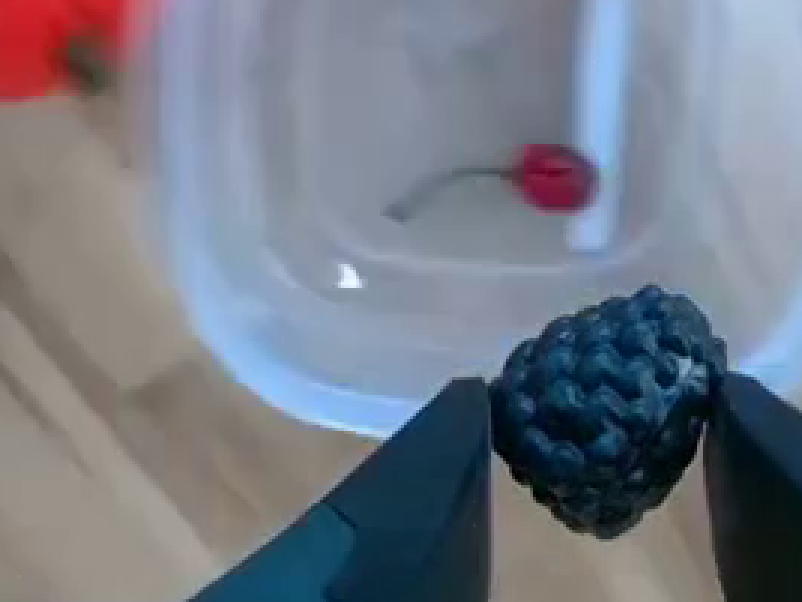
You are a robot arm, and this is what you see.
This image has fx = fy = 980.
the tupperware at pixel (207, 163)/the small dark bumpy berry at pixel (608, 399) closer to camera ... small dark bumpy berry
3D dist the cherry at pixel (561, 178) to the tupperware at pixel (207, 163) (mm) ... 91
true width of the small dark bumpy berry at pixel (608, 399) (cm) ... 2.7
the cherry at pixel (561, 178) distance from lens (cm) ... 26.2
